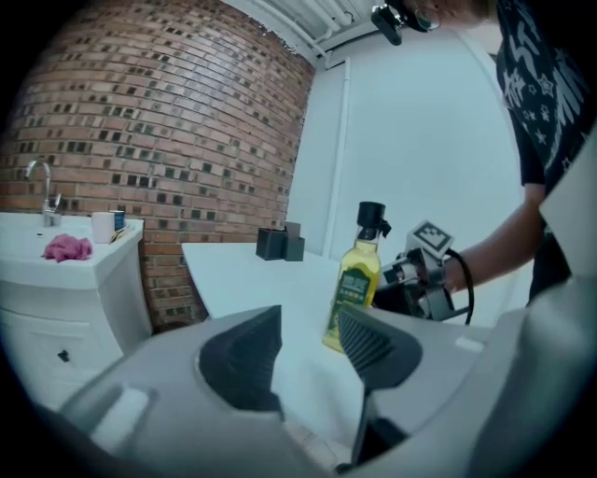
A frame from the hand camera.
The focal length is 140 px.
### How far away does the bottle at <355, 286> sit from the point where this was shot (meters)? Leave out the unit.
0.138

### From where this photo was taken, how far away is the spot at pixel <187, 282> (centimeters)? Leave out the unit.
59.0

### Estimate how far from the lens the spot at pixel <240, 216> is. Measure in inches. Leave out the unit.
30.0

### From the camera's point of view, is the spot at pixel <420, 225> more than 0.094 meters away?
Yes

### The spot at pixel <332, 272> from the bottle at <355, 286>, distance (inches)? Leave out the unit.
15.3

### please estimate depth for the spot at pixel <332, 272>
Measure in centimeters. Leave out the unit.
51.5

